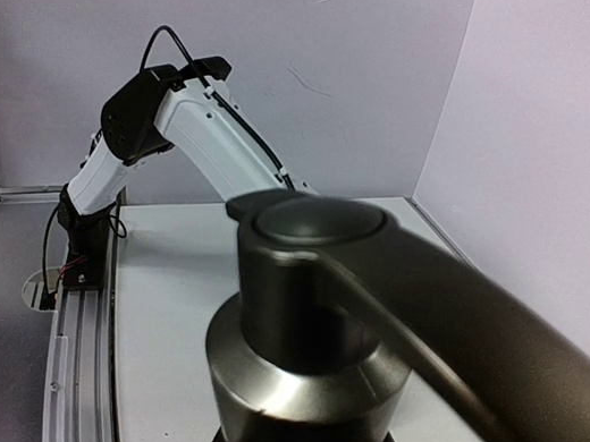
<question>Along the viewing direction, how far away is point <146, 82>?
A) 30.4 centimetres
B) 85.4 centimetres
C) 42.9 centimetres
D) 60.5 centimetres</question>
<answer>A</answer>
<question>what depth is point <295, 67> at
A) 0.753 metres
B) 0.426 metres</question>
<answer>A</answer>
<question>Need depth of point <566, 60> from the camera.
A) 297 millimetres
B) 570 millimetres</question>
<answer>B</answer>
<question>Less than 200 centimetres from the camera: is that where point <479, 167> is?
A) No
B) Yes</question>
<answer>B</answer>
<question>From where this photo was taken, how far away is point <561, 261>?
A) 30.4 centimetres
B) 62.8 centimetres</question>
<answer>B</answer>
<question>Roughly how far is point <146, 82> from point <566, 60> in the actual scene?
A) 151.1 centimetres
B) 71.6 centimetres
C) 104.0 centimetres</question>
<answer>B</answer>
